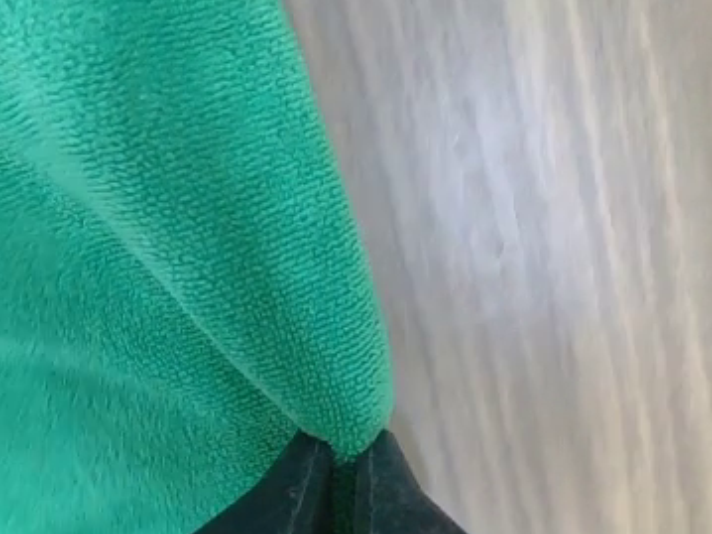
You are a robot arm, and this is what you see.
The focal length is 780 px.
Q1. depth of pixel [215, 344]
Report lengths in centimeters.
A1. Roughly 14.1 cm.

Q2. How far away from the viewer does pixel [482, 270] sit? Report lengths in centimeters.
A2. The camera is 16.1 cm from pixel [482, 270].

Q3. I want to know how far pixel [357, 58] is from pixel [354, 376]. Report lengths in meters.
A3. They're about 0.058 m apart.

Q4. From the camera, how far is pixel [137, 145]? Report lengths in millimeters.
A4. Looks like 129 mm.

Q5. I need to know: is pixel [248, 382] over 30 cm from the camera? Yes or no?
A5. no

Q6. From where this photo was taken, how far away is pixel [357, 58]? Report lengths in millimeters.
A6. It's about 146 mm away.

